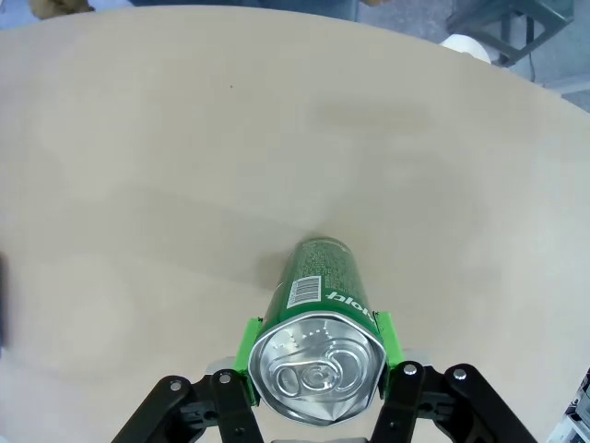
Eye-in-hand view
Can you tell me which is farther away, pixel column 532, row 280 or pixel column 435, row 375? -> Pixel column 532, row 280.
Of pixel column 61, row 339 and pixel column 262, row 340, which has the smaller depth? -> Pixel column 262, row 340.
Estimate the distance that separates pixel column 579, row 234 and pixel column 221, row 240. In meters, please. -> 0.335 meters.
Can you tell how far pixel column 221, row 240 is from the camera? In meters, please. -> 0.244 meters.
